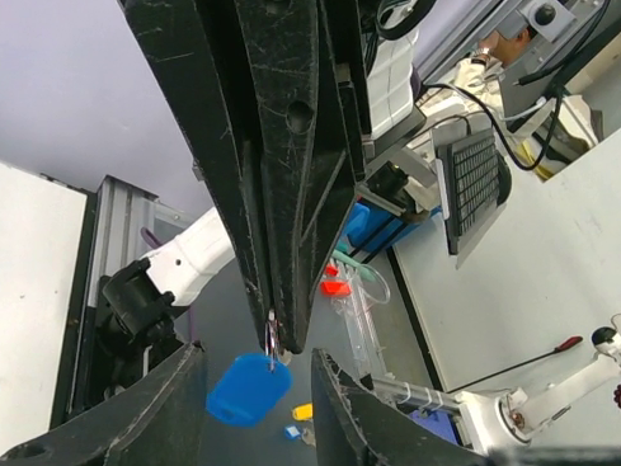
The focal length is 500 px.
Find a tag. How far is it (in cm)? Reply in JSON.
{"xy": [254, 384], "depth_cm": 17.8}
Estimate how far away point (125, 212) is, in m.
0.793
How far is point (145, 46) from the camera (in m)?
0.150
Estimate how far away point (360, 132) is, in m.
0.199
